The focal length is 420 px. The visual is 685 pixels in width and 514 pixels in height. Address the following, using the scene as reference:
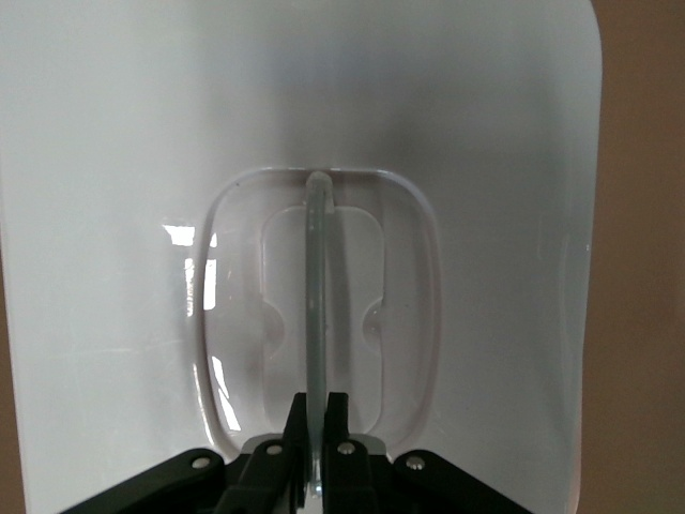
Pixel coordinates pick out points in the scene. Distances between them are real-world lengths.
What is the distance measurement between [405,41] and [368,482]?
0.563 ft

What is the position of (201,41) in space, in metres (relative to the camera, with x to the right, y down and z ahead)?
(-0.063, -0.097, 0.181)

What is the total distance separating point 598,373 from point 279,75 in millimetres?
211

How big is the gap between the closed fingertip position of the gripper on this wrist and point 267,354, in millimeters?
42

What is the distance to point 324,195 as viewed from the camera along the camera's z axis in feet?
0.607

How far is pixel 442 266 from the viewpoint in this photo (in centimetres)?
19.5

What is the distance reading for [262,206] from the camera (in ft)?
0.615

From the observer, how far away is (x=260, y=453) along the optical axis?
0.116m

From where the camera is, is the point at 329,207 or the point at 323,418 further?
the point at 329,207

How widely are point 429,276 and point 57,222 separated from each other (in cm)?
17.1

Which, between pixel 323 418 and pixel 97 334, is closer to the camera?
pixel 323 418

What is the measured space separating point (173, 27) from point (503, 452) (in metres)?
0.253

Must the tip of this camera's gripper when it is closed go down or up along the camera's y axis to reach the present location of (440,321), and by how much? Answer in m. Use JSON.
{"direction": "up", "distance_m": 0.033}

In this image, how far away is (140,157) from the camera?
18.7cm

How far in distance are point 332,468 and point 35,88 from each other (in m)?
0.195

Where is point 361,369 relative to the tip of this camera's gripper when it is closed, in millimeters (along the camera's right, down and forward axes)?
(18, -11, 33)

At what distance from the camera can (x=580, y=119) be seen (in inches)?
7.46

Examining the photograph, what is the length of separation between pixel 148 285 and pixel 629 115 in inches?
9.37

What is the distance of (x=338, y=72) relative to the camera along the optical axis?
0.597 ft

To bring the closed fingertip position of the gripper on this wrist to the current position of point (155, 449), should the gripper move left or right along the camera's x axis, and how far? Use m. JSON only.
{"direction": "left", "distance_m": 0.081}

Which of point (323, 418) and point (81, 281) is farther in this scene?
point (81, 281)

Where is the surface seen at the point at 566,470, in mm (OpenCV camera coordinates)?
(114, 107, 211)

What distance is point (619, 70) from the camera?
0.614ft

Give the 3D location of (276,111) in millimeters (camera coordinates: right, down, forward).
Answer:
(-31, -67, 185)

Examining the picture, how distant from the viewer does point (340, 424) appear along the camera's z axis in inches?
5.33
